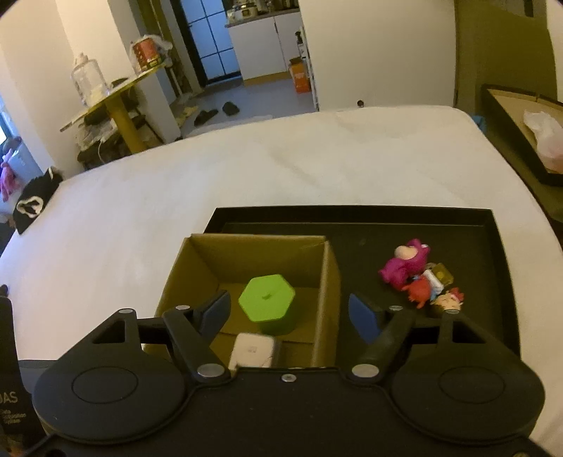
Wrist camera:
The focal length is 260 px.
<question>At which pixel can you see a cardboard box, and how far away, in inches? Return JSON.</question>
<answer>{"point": [197, 257], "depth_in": 11.0}</answer>
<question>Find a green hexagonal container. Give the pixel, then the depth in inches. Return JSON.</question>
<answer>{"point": [267, 302], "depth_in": 9.7}</answer>
